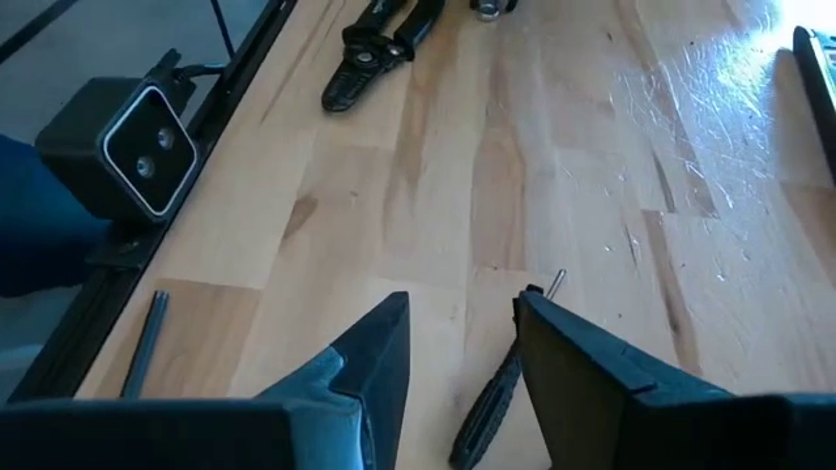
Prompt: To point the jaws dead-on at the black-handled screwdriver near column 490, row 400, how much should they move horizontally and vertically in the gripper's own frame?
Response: Right by 1.3 cm and down by 5.5 cm.

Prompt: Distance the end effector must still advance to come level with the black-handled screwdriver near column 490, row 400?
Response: Roughly 2.8 cm.

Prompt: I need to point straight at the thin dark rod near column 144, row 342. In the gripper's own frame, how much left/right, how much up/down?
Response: Left by 12.0 cm and down by 4.0 cm.

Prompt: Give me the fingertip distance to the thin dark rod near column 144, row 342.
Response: Roughly 13.2 cm.

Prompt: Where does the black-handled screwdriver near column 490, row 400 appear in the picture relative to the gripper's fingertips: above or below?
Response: Below.

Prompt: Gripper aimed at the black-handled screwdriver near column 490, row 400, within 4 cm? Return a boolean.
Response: False

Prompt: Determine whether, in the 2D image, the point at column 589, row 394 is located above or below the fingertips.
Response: Below.

